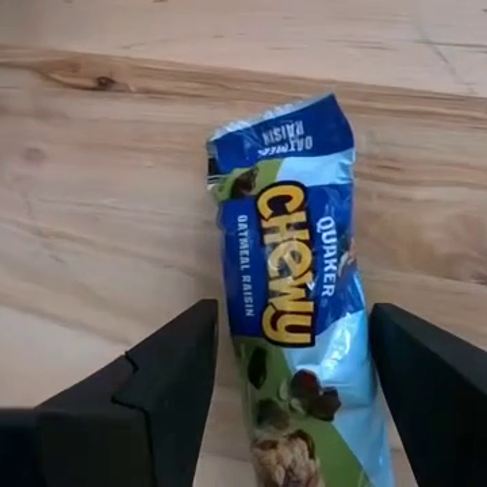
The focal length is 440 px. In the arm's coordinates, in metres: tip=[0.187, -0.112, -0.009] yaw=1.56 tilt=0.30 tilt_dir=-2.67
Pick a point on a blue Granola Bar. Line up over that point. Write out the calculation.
Blue Granola Bar: pixel (294, 292)
Spot straight below the gripper: (305, 324)
Error right in the image ≈ -0.002 m
Error up in the image ≈ 0.011 m
Image right, in the arm's axes = (cos(yaw), sin(yaw)) = (cos(1.56), sin(1.56)) = (0.011, 1.000)
Image up, in the arm's axes = (-sin(yaw), cos(yaw)) = (-1.000, 0.011)
Move = error right × image right + error up × image up = -0.002 × (0.011, 1.000) + 0.011 × (-1.000, 0.011) = (-0.011, -0.002) m
Target = tip + move = (0.187, -0.112) + (-0.011, -0.002) = (0.176, -0.114) m
Distance to move = √((-0.011)² + (-0.002)²) = 0.011 m
Lined up already (within 0.02 m)? 0.011 < 0.02, so yes
